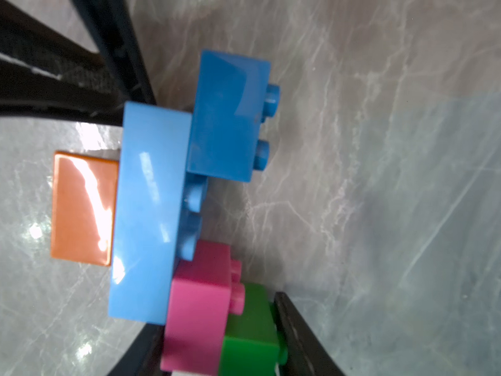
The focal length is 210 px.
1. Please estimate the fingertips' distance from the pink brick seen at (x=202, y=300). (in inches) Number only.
1.3
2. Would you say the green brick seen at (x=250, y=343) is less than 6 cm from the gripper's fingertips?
yes
